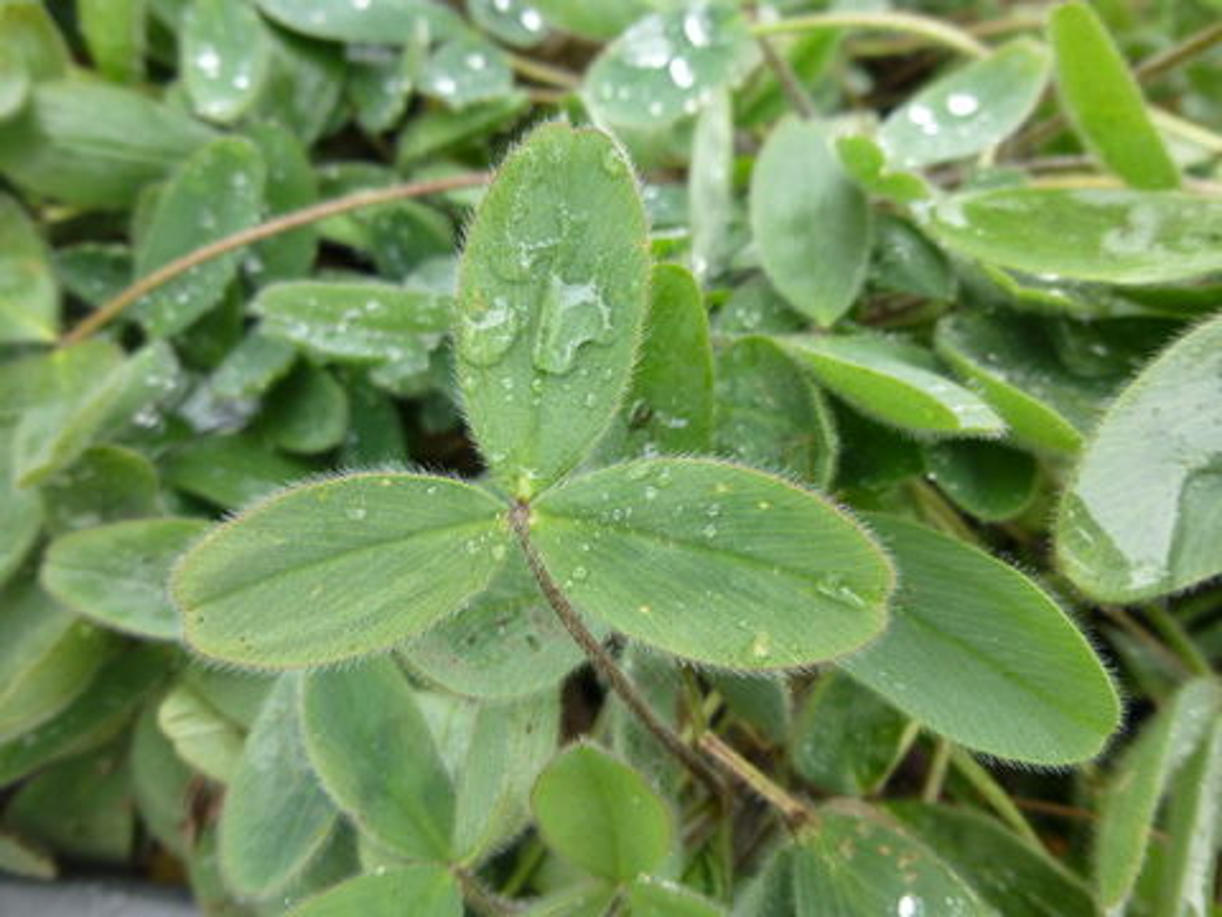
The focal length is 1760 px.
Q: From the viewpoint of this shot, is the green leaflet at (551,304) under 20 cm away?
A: Yes
